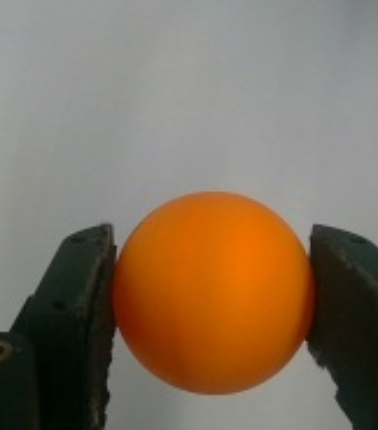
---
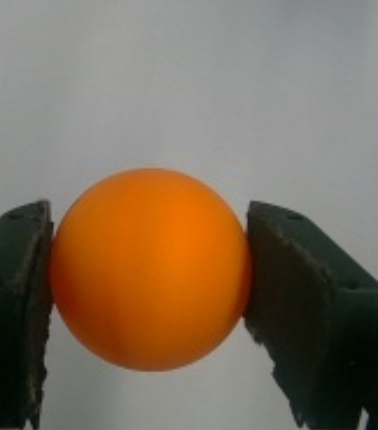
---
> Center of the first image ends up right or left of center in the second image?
left
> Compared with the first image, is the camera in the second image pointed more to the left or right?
right
